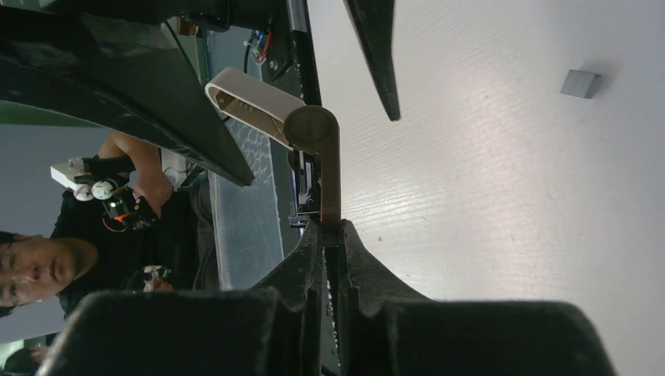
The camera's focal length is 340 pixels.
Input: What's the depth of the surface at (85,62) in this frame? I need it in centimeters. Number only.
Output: 9.7
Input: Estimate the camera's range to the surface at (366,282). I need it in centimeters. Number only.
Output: 8.2
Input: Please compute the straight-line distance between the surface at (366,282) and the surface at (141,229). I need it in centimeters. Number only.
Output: 121.6
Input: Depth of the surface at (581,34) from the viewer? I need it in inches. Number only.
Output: 7.0
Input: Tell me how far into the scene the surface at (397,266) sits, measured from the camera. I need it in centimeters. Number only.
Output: 31.2
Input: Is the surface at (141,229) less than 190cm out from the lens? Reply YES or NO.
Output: YES.
